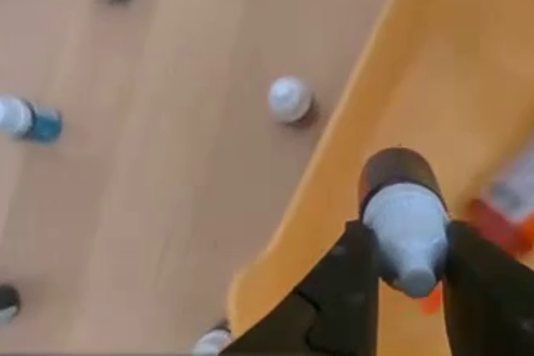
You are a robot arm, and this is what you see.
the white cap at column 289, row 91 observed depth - 22 centimeters.
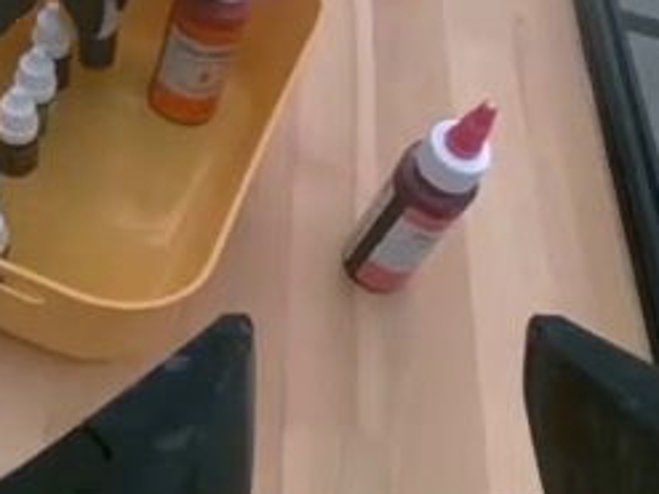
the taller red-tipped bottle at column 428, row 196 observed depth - 36 centimeters.
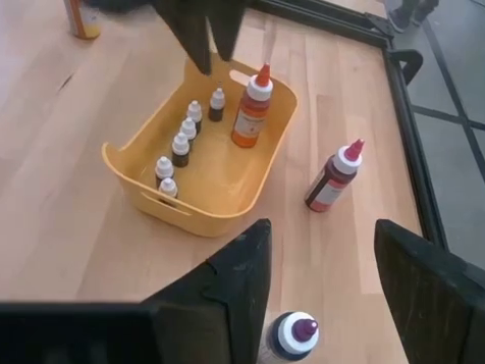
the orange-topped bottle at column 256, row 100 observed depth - 37 centimeters.
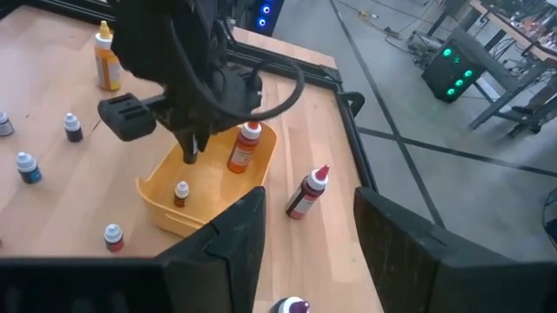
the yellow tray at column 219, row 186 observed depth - 44 centimeters.
